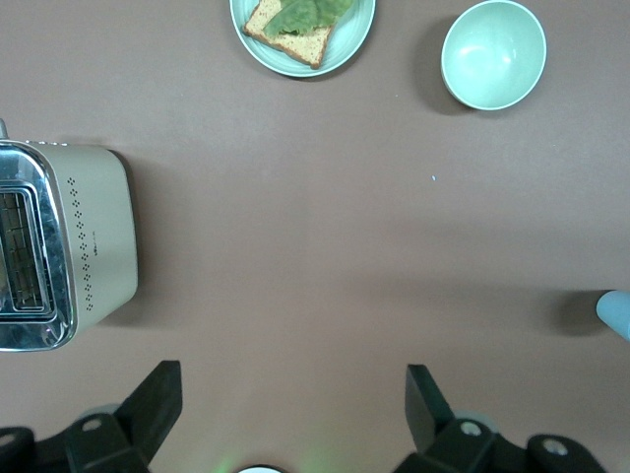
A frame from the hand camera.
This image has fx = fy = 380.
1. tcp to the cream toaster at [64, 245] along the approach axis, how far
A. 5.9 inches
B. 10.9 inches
B
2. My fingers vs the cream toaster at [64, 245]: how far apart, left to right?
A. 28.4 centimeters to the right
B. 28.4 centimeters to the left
B
